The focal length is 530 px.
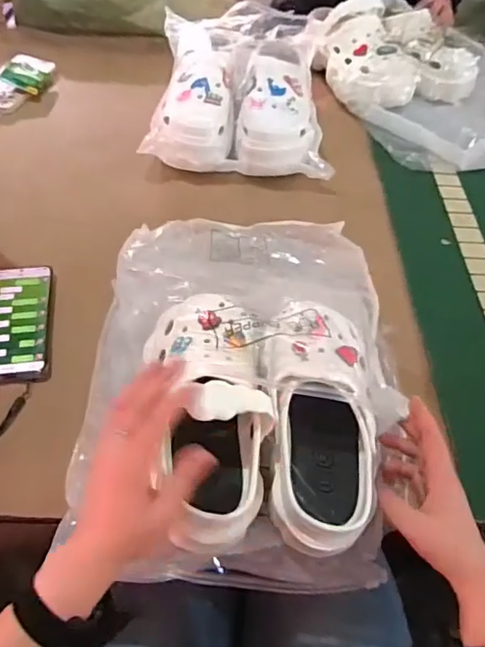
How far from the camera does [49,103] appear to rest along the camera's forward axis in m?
0.93

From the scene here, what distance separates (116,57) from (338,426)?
34.34 inches

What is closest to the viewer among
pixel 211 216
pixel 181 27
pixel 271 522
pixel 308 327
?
pixel 271 522

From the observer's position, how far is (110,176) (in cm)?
82.3

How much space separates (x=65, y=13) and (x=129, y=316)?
80.0cm

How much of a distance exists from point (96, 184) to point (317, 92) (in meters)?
0.48

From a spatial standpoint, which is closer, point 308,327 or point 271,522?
point 271,522

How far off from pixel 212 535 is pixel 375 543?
171mm

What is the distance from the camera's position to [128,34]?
1127 millimetres

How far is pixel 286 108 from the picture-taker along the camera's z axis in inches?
33.06

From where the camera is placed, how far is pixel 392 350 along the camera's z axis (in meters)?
0.65

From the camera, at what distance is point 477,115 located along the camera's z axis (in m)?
0.96

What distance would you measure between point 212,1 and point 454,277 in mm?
811

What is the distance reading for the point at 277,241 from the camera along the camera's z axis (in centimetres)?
76.5

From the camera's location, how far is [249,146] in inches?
31.83

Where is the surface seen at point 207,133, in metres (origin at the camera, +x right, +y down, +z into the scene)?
(-0.053, -0.282, 0.818)

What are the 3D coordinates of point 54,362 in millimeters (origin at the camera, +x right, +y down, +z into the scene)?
(-219, 46, 612)

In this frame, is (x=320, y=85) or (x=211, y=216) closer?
(x=211, y=216)

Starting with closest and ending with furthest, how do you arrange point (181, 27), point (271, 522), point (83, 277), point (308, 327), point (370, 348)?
point (271, 522)
point (308, 327)
point (370, 348)
point (83, 277)
point (181, 27)

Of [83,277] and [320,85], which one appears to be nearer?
[83,277]

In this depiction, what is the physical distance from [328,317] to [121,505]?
0.31 metres

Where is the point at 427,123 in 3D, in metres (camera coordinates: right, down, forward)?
(0.330, -0.354, 0.987)

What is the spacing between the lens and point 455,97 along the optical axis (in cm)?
99.5
